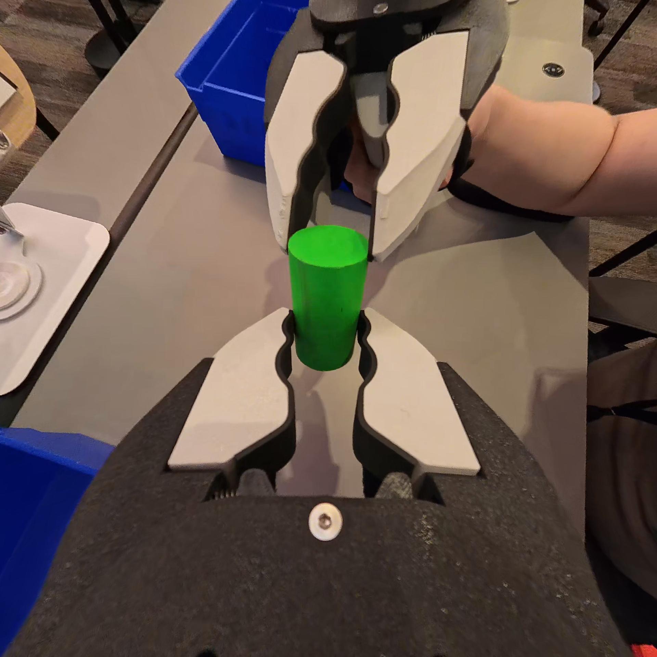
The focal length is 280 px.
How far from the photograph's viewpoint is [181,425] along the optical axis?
0.071 meters

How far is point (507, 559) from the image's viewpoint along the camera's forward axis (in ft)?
0.148

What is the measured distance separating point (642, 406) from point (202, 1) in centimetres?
92.2

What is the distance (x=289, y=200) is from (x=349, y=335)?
6.0 centimetres

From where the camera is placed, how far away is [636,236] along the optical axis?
1.182 meters

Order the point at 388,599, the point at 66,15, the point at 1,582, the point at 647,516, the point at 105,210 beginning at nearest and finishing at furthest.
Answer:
the point at 388,599 → the point at 1,582 → the point at 647,516 → the point at 105,210 → the point at 66,15

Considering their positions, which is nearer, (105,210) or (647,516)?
(647,516)

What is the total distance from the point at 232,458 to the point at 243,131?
39.5 cm

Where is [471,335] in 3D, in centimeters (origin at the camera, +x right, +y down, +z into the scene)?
(16.5, 0.9, 31.9)

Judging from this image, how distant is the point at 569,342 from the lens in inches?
12.45

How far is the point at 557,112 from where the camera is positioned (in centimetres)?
26.4

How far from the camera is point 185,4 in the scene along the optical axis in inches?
19.96

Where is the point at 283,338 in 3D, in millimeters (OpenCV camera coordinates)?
(-17, 4, 104)

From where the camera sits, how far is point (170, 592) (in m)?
0.041

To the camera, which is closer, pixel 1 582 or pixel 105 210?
pixel 1 582

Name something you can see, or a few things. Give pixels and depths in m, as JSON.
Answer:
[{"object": "green cylinder", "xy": [324, 301], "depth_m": 0.107}, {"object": "table", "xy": [178, 301], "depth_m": 0.329}]

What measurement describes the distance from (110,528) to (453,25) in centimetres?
18.6

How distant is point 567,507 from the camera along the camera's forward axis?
26.6 cm
